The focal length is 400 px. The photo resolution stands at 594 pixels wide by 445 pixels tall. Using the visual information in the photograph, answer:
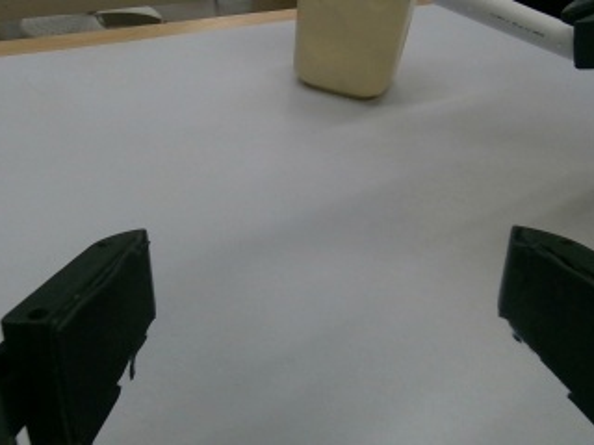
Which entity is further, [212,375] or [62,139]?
[62,139]

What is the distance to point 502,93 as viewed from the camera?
37.3cm

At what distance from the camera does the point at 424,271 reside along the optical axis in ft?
0.699

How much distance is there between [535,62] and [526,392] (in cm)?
39.2

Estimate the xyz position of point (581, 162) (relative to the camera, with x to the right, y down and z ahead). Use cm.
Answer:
(20.9, -4.4, 30.1)

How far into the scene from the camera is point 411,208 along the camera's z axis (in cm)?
24.8

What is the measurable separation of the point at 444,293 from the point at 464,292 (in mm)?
11

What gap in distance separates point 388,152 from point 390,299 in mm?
127

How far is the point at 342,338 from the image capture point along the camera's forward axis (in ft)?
0.594

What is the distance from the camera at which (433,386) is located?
0.554ft

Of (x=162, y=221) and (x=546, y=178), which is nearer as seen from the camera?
(x=162, y=221)

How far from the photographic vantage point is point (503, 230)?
24.1cm

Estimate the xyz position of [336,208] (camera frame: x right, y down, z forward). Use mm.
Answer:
(23, -8, 243)

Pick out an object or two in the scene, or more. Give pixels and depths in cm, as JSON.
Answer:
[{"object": "cup", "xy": [351, 47], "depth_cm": 30.5}, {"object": "pen", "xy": [529, 28], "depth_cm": 19.0}]

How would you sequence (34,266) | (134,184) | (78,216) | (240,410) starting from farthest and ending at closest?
(134,184) > (78,216) > (34,266) > (240,410)

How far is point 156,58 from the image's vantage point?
1.210 feet

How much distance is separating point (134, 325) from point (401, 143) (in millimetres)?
258

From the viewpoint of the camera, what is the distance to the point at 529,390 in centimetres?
17.2
